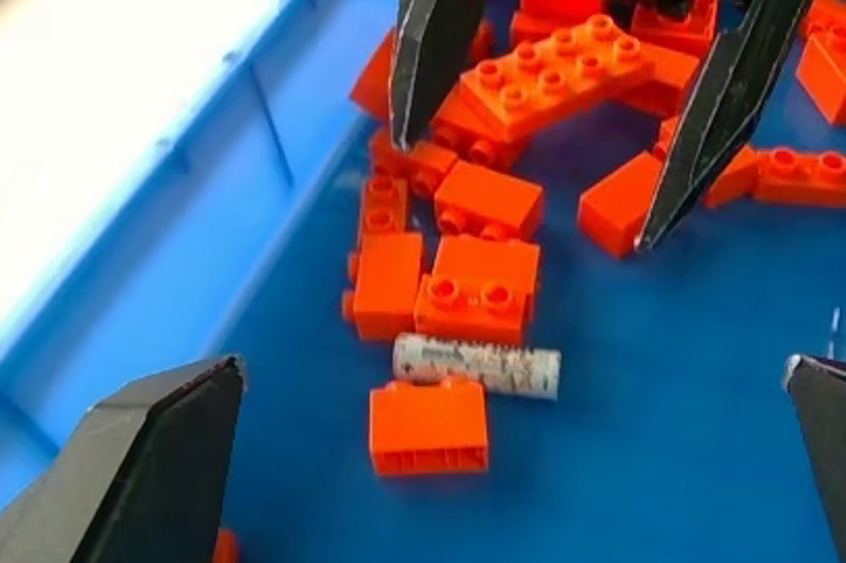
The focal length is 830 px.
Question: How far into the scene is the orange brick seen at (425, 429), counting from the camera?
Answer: The camera is 0.205m from the orange brick seen at (425, 429).

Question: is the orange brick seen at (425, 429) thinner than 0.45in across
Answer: no

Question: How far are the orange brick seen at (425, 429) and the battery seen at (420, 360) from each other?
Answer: That's roughly 0.021m.

